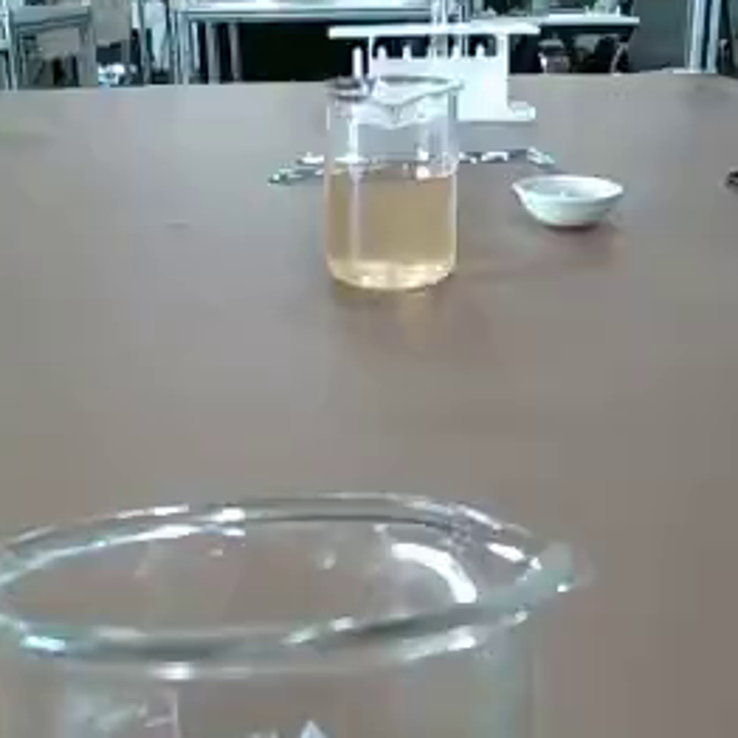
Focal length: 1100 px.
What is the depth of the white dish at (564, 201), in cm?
67.2
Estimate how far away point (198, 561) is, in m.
0.14
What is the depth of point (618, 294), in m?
0.56
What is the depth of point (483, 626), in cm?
9.8
